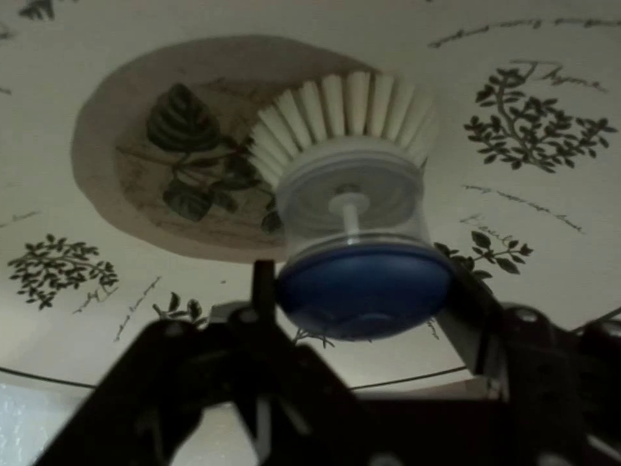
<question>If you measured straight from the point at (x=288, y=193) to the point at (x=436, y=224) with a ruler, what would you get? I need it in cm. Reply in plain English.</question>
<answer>Going straight from the point at (x=288, y=193) to the point at (x=436, y=224) covers 10.8 centimeters.</answer>
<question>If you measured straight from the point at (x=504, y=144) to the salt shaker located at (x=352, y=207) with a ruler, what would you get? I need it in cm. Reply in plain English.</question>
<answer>Going straight from the point at (x=504, y=144) to the salt shaker located at (x=352, y=207) covers 7.4 centimeters.</answer>
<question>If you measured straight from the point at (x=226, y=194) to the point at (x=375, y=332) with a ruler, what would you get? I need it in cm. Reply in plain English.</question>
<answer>Going straight from the point at (x=226, y=194) to the point at (x=375, y=332) covers 10.0 centimeters.</answer>
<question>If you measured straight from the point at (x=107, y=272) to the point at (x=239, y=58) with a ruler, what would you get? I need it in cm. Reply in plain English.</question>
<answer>Going straight from the point at (x=107, y=272) to the point at (x=239, y=58) covers 15.9 centimeters.</answer>
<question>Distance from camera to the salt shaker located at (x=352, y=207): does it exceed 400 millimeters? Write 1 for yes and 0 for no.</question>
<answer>0</answer>
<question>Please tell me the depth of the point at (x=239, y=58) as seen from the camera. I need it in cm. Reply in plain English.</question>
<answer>The point at (x=239, y=58) has a depth from the camera of 15.0 centimeters.</answer>
